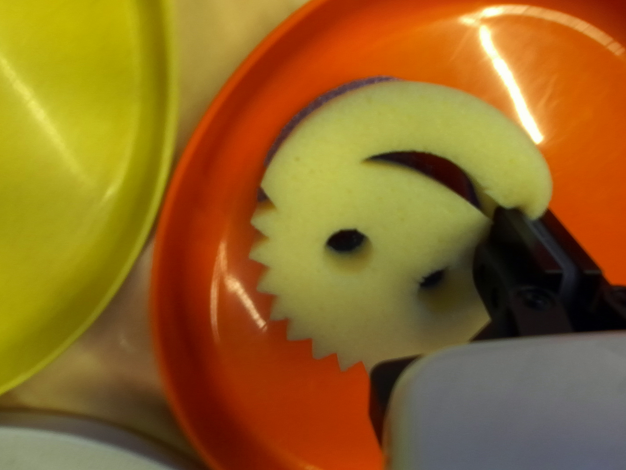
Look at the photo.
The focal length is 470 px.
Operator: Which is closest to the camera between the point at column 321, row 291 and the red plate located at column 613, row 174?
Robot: The point at column 321, row 291
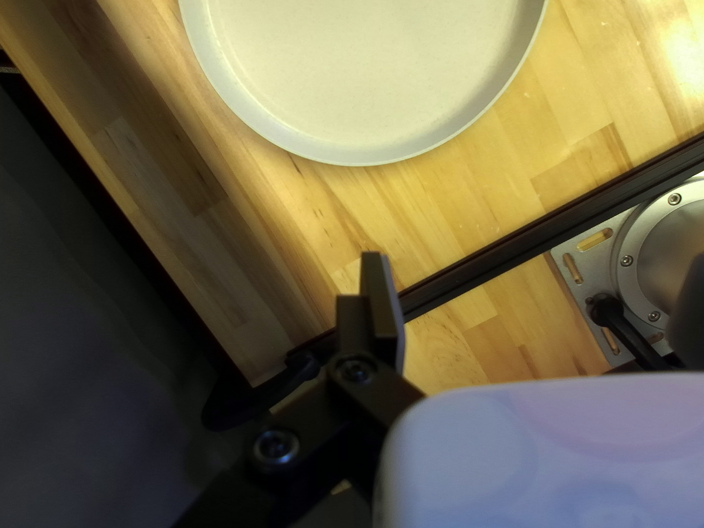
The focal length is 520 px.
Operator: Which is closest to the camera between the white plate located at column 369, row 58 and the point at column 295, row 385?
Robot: The white plate located at column 369, row 58
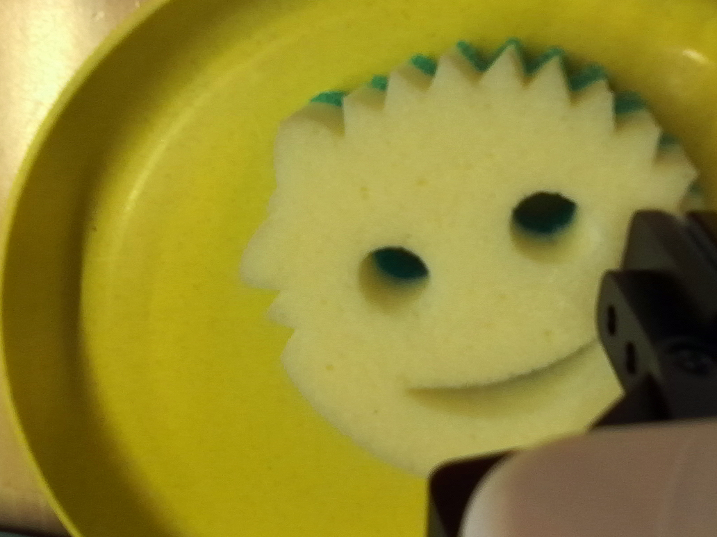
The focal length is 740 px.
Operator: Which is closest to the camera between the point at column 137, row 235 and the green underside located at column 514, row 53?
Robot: The green underside located at column 514, row 53
